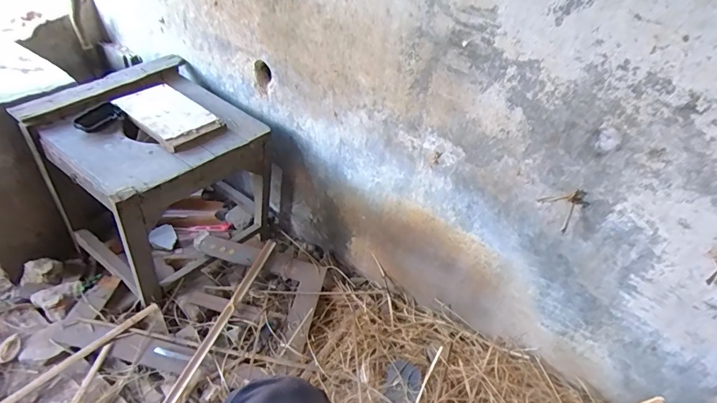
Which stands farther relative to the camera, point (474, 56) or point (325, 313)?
point (325, 313)

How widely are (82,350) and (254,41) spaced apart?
86.4cm

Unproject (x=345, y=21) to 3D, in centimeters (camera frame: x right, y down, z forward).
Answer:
(-2.7, -37.9, 86.8)

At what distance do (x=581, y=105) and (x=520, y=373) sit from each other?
0.69m

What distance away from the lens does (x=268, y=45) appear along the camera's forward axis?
1044 mm

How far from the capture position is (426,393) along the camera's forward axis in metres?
0.97

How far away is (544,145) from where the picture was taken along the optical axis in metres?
0.76

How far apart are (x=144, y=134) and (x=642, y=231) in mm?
1142

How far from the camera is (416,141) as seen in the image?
0.92m

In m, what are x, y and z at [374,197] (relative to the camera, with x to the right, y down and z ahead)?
(0.042, -0.010, 1.081)

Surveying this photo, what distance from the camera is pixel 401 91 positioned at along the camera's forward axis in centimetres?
87.3

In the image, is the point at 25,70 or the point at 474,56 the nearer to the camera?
the point at 474,56

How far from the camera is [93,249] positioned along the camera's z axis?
121.7 centimetres

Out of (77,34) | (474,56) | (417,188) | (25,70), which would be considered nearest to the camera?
(474,56)

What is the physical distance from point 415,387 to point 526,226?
459mm

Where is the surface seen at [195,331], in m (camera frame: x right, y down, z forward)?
(-0.432, 0.346, 1.095)

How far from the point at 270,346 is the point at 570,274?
740 mm

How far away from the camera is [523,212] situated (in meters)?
0.86

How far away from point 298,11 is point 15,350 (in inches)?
41.02

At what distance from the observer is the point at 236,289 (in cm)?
114.0

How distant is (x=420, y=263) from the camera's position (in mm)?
1123

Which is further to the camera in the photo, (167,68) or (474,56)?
(167,68)

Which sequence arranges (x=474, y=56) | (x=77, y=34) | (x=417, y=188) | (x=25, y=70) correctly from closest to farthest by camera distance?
(x=474, y=56), (x=417, y=188), (x=25, y=70), (x=77, y=34)
